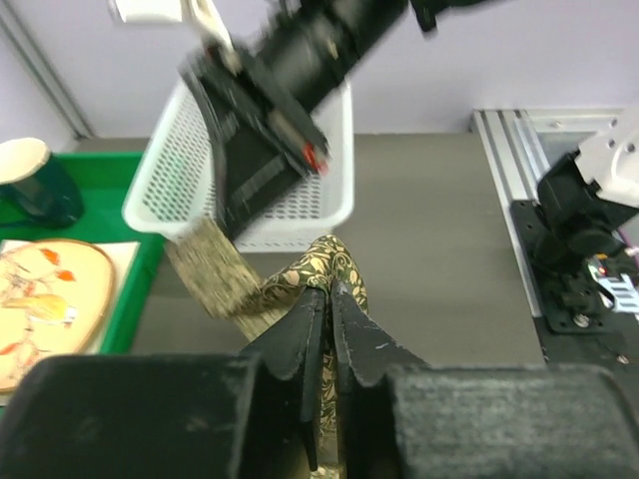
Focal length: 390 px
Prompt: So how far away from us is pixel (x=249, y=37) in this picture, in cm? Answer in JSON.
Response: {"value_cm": 60.3}

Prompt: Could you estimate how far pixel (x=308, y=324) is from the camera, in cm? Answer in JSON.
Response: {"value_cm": 9.9}

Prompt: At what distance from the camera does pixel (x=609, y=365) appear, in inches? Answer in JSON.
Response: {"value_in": 16.2}

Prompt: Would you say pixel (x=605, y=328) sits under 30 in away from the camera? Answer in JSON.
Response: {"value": true}

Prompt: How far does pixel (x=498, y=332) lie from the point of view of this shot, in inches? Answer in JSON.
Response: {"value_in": 17.6}

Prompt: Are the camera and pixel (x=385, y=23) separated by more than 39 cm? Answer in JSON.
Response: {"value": false}

